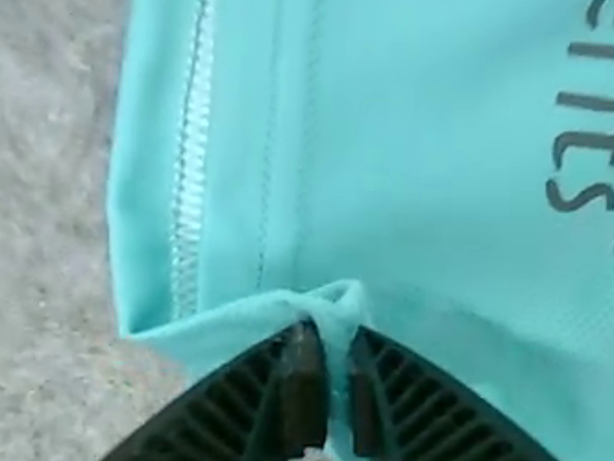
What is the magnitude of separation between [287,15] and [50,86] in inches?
1.78

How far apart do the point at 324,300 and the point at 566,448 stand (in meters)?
0.058

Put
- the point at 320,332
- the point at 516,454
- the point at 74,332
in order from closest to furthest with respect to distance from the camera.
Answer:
1. the point at 516,454
2. the point at 320,332
3. the point at 74,332

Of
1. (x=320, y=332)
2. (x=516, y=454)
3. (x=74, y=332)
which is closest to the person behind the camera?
(x=516, y=454)

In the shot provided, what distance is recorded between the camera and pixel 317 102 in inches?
5.50

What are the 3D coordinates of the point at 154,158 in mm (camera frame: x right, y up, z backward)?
(-26, 12, -146)

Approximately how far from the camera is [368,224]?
0.478 feet

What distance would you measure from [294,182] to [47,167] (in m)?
0.047

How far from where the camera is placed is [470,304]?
0.150 m

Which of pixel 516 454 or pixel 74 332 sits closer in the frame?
pixel 516 454

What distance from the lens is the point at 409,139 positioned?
140mm

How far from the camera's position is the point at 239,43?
0.138 metres

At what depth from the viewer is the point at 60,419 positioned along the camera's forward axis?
0.175m

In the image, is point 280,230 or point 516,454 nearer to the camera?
point 516,454

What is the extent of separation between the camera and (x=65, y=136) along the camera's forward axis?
15.4 centimetres

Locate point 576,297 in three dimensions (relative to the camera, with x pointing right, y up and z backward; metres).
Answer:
(0.048, -0.012, -0.146)

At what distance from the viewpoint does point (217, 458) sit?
0.100m

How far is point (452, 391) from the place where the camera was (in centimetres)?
10.9

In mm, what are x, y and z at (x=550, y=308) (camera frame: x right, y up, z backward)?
(43, -14, -148)

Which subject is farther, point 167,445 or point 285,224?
point 285,224

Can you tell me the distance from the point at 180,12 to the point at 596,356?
9.3 cm

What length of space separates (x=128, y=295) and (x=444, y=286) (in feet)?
0.185
